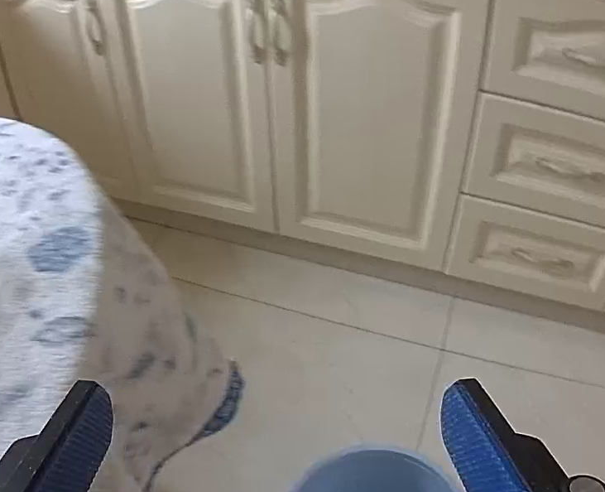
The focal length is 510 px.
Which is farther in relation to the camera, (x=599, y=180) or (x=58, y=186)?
(x=599, y=180)

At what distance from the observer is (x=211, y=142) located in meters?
1.11

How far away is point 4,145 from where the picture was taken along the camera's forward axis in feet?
1.21

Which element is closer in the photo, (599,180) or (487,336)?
(599,180)

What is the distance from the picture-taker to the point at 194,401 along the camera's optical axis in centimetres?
37.4

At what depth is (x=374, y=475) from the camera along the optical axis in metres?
0.66

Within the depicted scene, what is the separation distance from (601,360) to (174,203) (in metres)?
1.12

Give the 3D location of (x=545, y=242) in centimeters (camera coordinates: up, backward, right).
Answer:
(0.8, -96.9, 50.2)

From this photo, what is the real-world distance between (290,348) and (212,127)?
50.3 centimetres

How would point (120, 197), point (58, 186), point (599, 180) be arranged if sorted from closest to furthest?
point (58, 186) → point (599, 180) → point (120, 197)

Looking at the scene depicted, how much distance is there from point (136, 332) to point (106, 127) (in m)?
1.04

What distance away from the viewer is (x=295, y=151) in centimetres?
105.0

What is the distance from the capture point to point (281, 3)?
2.766 ft

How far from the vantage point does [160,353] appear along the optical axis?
320 mm

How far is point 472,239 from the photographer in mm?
1033

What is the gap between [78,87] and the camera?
1.13 m

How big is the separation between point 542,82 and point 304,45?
430 mm

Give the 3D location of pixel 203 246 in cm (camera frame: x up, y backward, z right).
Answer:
(-0.1, -130.3, -25.6)

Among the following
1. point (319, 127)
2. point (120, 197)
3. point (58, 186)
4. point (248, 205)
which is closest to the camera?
point (58, 186)

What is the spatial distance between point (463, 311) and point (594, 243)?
13.63 inches

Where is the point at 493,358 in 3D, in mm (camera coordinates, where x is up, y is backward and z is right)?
(-241, -1037, 417)

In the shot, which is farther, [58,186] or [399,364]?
[399,364]

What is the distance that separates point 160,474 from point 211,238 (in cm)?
65.5
